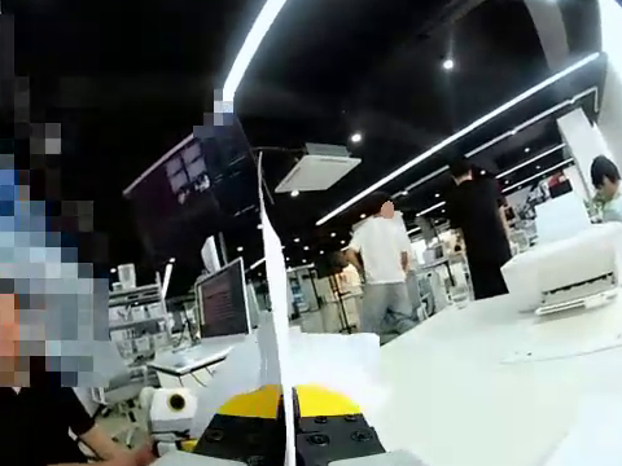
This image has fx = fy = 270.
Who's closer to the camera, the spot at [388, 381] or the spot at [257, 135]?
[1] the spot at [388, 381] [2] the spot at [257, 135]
1
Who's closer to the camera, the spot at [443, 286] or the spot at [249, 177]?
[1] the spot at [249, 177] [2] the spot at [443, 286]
1
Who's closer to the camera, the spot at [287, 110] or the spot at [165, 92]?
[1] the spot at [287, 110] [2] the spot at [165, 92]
2
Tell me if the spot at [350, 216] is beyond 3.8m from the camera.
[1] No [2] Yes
2
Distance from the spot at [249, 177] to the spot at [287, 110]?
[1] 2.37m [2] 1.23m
1
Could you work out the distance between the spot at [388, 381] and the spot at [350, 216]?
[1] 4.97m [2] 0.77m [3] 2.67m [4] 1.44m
1
